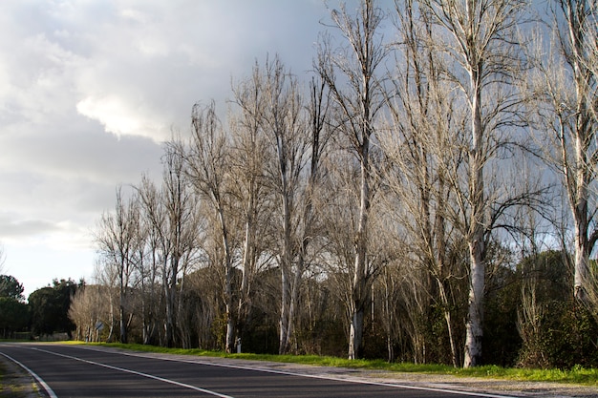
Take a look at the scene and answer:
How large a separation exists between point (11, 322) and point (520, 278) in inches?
3320

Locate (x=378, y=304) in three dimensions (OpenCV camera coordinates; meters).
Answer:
(3.79, 5.04, 22.89)

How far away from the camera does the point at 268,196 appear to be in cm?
2444

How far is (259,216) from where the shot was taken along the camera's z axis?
81.0ft

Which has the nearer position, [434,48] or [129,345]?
[434,48]

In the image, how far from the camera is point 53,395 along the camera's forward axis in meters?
11.1

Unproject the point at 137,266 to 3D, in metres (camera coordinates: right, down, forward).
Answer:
(-14.42, 6.04, 42.91)

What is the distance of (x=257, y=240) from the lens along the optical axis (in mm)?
25031

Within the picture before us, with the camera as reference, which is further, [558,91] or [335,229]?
[335,229]

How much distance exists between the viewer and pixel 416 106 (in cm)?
1509

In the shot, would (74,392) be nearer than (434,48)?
Yes

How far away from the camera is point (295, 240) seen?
22172 millimetres

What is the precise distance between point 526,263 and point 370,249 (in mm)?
8173

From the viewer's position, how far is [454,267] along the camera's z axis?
16266 millimetres

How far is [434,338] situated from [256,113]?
13417 millimetres

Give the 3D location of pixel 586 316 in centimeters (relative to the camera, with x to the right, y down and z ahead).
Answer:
(699, 286, 1173)

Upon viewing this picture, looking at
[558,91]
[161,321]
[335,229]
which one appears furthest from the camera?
[161,321]

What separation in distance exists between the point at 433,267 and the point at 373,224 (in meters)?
3.00

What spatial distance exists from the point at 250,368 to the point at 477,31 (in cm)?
1213

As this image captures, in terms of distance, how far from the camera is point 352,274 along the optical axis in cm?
1741

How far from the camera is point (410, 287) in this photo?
804 inches

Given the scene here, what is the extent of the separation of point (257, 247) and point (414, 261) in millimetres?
11780

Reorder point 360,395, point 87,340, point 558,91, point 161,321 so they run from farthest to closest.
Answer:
point 87,340
point 161,321
point 558,91
point 360,395
